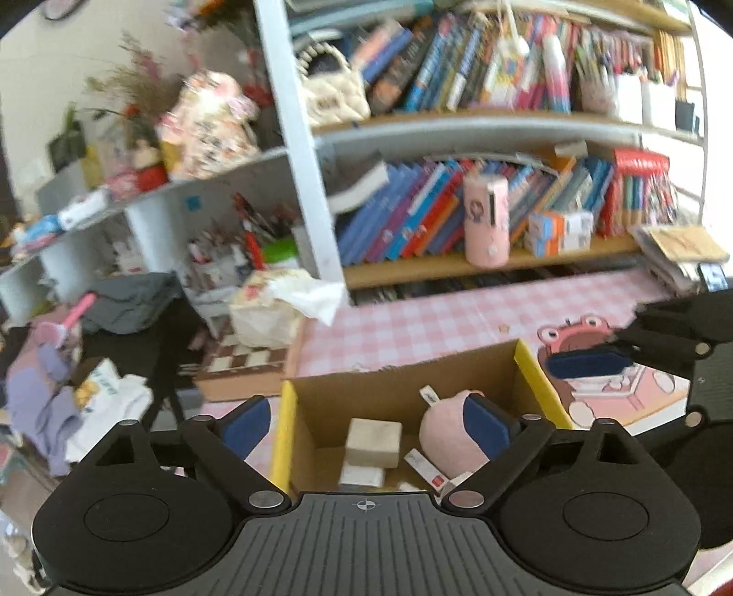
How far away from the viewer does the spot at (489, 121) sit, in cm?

~56.4 centimeters

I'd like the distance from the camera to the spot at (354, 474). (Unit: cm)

~31.8 centimeters

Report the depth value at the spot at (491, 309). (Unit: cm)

~56.9 centimeters

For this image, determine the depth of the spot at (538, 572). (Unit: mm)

~38 millimeters

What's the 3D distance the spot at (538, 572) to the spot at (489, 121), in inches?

~27.9 inches

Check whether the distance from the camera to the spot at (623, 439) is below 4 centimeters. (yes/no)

No

